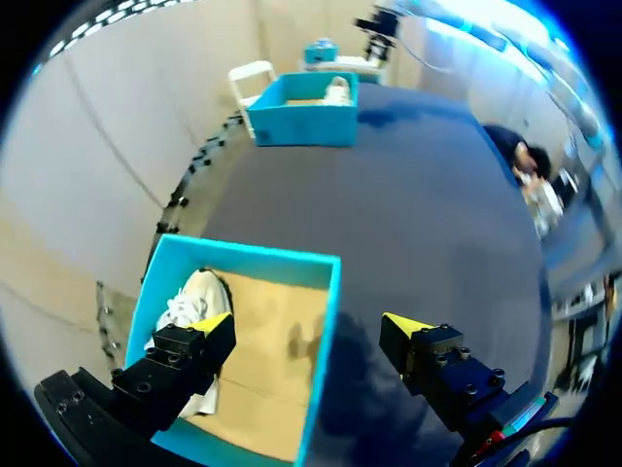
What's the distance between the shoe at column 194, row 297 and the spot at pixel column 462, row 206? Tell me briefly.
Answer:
It comes to 61.6 centimetres.
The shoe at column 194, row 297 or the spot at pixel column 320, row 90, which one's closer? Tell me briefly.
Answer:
The shoe at column 194, row 297.
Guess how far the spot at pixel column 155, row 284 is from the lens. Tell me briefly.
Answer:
I'd say 27.2 centimetres.
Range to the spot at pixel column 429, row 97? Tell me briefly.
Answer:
Close to 74.1 centimetres.
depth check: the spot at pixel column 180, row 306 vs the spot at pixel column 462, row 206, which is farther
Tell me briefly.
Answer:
The spot at pixel column 462, row 206 is further away.
